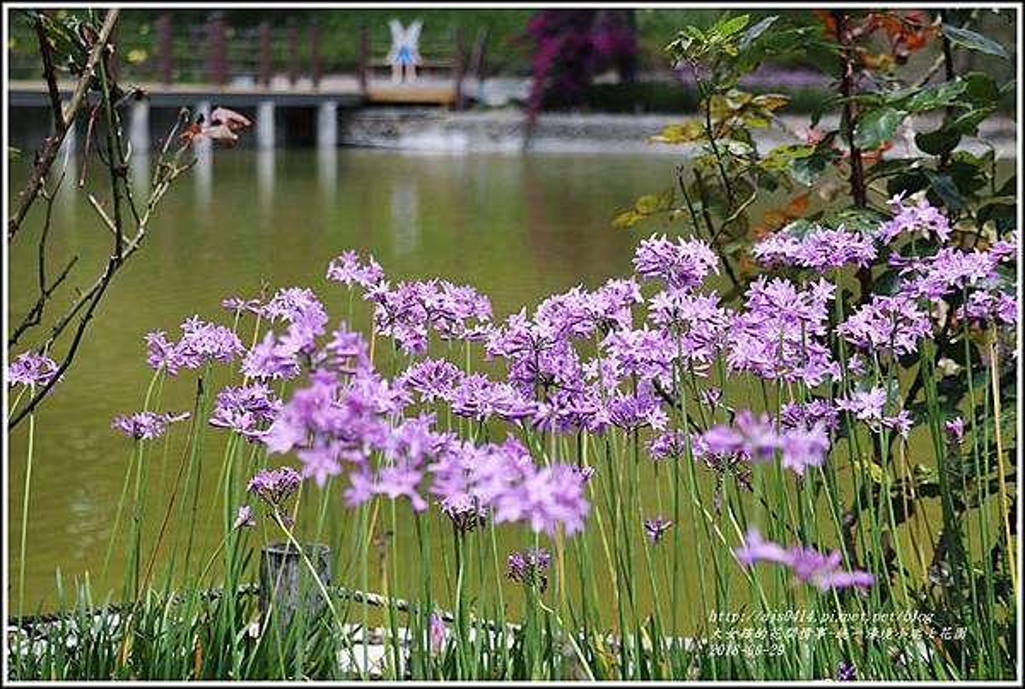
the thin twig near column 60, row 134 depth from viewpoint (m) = 1.81
